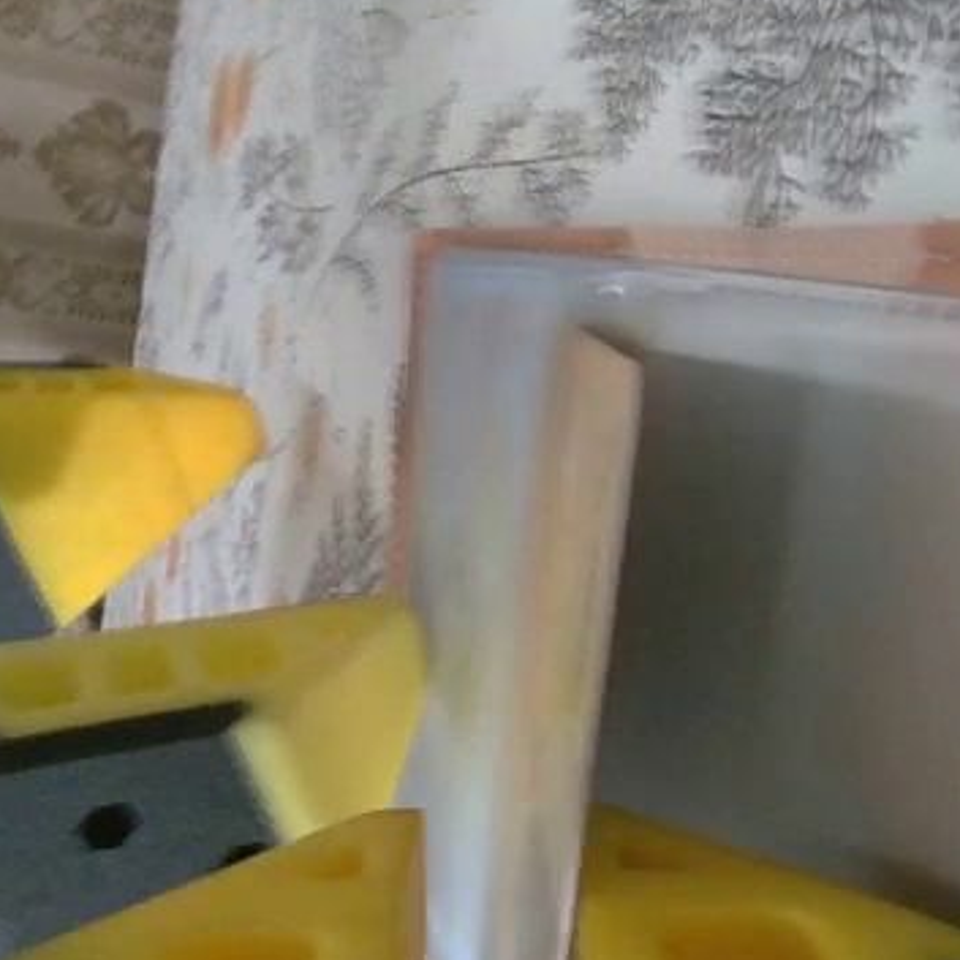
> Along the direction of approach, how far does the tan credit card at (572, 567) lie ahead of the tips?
The tan credit card at (572, 567) lies ahead of the gripper tips, along the gripper axis, by 1.0 in.
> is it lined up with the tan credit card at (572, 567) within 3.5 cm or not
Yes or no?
yes
